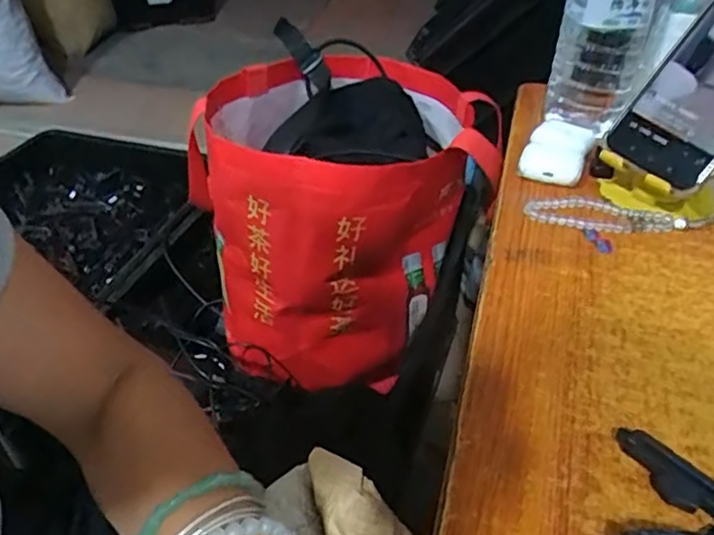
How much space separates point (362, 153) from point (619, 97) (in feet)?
0.813

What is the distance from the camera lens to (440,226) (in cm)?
69.9

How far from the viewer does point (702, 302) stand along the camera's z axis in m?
0.406

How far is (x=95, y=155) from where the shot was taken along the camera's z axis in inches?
48.19

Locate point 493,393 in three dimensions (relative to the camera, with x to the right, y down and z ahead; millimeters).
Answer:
(76, 70, 345)

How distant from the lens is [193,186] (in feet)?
2.424

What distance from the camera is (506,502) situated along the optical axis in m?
0.293

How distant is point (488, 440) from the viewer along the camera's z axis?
31.8 centimetres

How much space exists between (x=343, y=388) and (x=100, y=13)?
2.147 metres

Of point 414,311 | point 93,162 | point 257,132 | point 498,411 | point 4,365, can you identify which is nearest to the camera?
point 4,365

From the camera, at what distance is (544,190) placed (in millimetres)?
512

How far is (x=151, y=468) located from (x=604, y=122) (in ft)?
1.631

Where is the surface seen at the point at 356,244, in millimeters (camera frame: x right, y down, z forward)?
(0, -23, 611)

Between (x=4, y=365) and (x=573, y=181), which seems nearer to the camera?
(x=4, y=365)

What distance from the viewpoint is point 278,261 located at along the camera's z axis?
62.1 cm

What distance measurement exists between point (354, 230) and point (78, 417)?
0.353 m

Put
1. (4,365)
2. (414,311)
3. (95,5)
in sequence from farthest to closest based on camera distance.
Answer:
(95,5) → (414,311) → (4,365)

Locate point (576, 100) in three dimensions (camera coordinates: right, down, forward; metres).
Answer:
(0.205, -0.156, 0.581)

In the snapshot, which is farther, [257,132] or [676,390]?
[257,132]

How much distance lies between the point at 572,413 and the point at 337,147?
1.320ft

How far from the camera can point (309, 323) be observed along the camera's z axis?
66.3 cm

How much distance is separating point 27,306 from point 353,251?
1.198 ft

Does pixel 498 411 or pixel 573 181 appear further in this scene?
pixel 573 181
